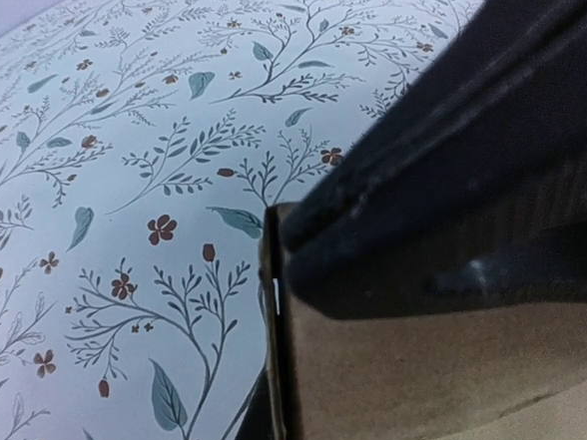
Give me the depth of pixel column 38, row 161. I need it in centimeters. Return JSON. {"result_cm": 18.6}
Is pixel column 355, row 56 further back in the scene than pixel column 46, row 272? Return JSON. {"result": true}
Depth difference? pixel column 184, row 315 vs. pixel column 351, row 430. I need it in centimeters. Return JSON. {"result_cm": 10.2}
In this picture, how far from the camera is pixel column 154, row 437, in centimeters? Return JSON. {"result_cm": 11.6}
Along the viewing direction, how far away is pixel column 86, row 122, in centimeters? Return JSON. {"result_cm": 20.5}
